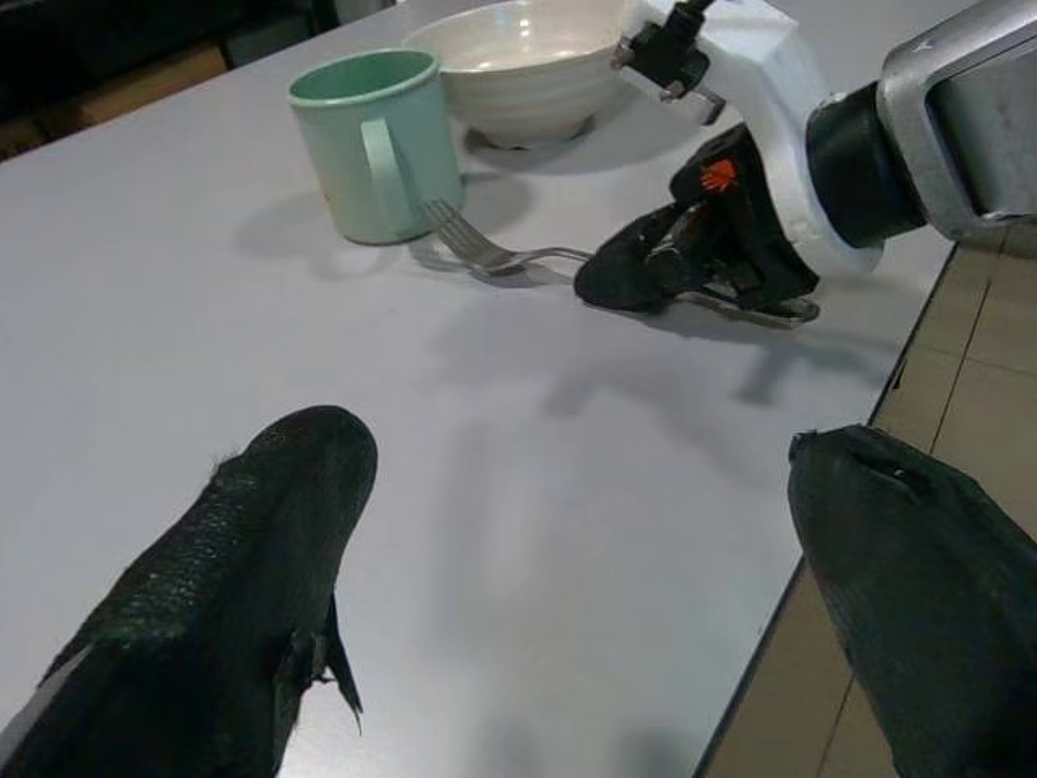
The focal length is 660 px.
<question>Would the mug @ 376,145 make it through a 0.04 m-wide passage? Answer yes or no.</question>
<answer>no</answer>
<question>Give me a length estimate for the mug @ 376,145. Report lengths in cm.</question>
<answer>I'd say 11.0 cm.</answer>
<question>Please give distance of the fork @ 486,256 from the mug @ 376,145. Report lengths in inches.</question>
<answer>~2.9 in</answer>
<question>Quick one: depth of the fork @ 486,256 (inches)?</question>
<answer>Approximately 13.2 in.</answer>
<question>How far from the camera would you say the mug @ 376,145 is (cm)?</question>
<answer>31.1 cm, roughly.</answer>
